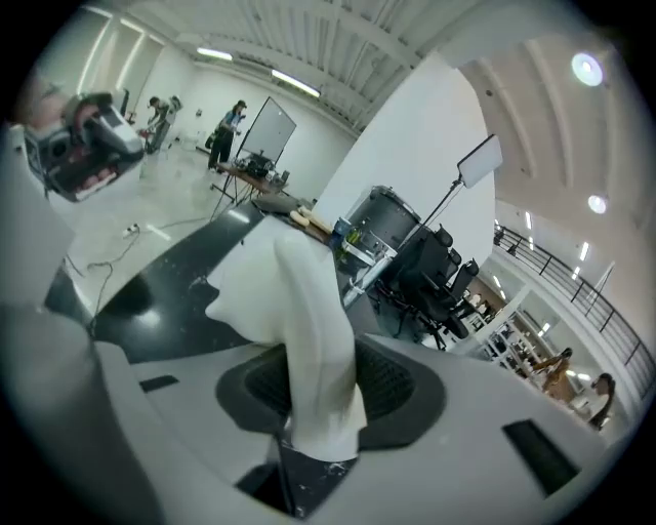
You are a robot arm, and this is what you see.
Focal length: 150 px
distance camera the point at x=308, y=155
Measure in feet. 12.2 feet.
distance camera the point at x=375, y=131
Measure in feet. 3.4 feet.
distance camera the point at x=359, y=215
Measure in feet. 5.0 feet.
